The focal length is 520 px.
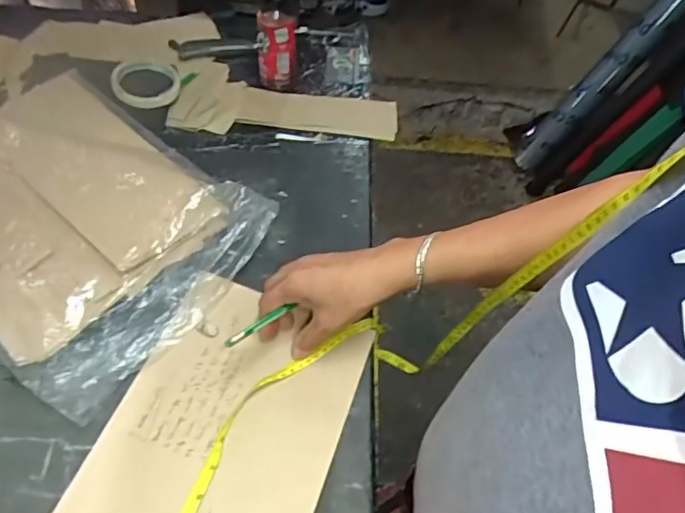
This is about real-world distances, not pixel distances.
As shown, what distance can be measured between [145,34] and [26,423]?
674 millimetres

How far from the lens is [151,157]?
629 mm

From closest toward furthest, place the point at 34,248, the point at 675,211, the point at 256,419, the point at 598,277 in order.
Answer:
the point at 675,211, the point at 598,277, the point at 256,419, the point at 34,248

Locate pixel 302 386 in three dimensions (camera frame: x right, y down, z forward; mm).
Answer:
(-40, 130, 518)

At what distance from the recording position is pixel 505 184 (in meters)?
1.98

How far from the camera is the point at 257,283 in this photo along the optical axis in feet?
1.96

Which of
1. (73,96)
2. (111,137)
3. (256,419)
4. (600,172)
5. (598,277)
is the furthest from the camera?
(600,172)

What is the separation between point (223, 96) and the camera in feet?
2.65

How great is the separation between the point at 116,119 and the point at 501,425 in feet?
2.09

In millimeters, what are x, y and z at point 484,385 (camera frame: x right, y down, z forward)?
(93, 84, 338)

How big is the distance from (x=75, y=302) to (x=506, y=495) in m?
0.43

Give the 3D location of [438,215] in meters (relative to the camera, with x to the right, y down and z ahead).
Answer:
(0.352, -0.150, 1.903)

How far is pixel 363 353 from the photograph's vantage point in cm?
54.2

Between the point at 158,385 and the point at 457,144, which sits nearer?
the point at 158,385

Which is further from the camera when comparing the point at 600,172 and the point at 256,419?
the point at 600,172

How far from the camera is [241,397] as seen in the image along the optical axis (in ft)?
1.66

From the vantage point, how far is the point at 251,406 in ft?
1.64

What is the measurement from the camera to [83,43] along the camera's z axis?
90.1cm

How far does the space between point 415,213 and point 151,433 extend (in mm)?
1501

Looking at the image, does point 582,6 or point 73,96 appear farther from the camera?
point 582,6

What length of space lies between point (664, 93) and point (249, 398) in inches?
70.69

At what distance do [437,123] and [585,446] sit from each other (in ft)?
6.43

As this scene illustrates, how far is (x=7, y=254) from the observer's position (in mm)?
586
